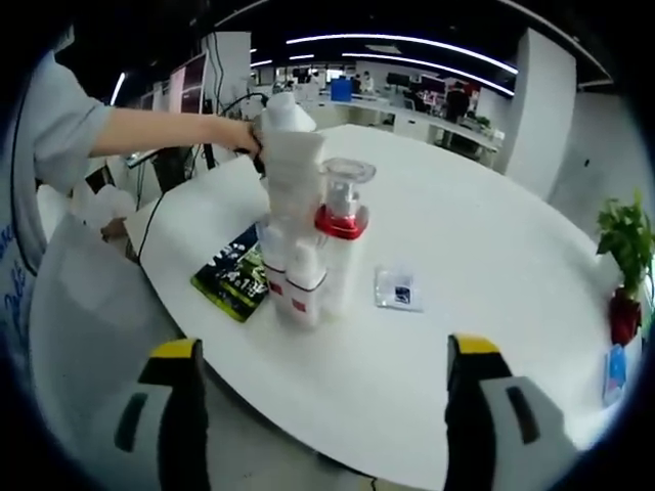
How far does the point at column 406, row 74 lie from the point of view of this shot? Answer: 3392 millimeters
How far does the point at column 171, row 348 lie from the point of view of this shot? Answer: 77 millimeters
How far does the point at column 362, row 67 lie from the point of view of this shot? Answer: 3662 millimeters
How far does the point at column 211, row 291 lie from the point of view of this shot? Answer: 246 millimeters
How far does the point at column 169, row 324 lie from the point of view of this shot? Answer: 207 millimeters
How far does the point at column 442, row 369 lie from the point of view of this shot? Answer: 181 millimeters
